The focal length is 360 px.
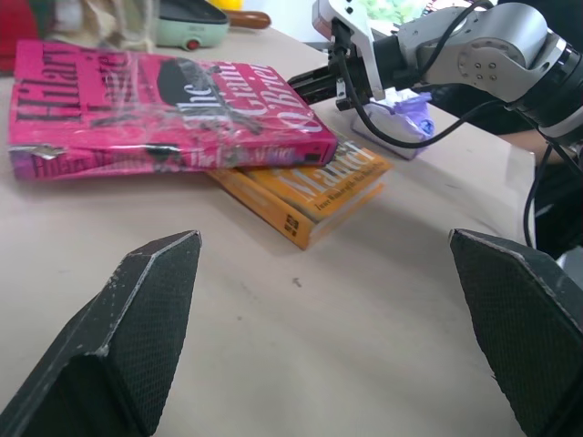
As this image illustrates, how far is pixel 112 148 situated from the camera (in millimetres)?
227

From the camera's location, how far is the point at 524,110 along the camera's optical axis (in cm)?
30.7

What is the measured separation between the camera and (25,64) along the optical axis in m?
0.278

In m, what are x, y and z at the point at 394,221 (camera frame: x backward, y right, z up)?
(-0.344, 0.099, -0.001)

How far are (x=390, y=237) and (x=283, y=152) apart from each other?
12.2cm

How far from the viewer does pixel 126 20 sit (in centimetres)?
40.2

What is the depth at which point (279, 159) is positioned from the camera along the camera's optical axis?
29.3cm

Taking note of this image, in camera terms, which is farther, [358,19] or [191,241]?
[358,19]

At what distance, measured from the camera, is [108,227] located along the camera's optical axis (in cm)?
22.8

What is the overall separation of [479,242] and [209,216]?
21.2 cm

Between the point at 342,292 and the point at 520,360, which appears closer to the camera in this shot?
the point at 520,360

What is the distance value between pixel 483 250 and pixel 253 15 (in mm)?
683

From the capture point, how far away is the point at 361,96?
0.346 m

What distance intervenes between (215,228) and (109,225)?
69 millimetres

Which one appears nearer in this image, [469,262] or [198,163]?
[469,262]

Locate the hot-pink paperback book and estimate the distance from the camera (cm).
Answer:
(165, 109), 27.5 cm

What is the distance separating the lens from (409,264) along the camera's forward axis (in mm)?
299

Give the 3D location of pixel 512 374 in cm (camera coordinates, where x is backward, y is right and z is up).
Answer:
(-7.4, 4.6, -3.2)
